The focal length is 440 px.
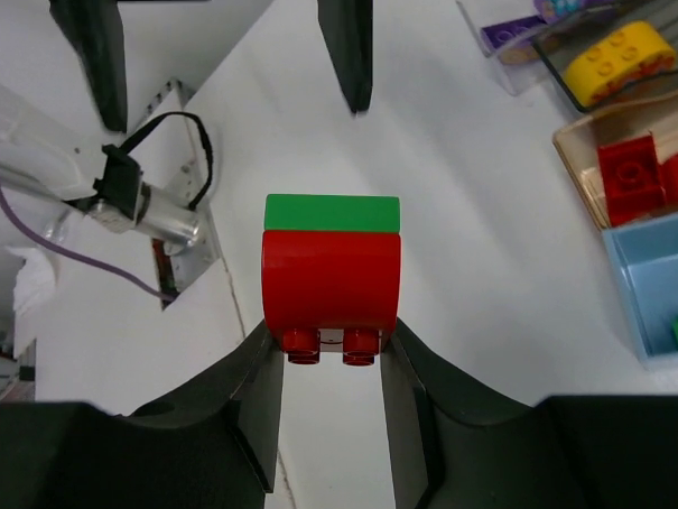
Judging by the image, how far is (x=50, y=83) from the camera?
769mm

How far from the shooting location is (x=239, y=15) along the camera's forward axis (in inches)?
30.88

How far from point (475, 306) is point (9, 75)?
0.837m

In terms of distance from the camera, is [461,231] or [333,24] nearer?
[333,24]

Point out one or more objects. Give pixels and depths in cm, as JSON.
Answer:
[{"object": "dark grey bin", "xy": [564, 56], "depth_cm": 33.8}]

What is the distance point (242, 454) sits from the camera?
8.0 centimetres

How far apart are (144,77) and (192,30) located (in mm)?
129

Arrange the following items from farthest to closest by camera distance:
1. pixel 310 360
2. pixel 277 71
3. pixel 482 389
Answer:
pixel 277 71 > pixel 310 360 > pixel 482 389

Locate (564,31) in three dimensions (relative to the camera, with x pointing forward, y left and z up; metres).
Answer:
(0.329, -0.168, 0.166)

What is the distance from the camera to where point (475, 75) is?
42.1 centimetres

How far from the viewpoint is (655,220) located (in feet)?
0.783

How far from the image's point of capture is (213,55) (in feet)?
2.715

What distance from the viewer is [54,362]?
0.776 meters

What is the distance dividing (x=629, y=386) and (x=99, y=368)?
695mm

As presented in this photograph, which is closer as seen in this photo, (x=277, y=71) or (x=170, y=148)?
(x=277, y=71)

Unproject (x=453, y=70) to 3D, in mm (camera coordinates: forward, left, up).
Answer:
(439, -113, 183)

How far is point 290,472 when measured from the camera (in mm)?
417

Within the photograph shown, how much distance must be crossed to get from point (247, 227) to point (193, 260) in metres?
0.098
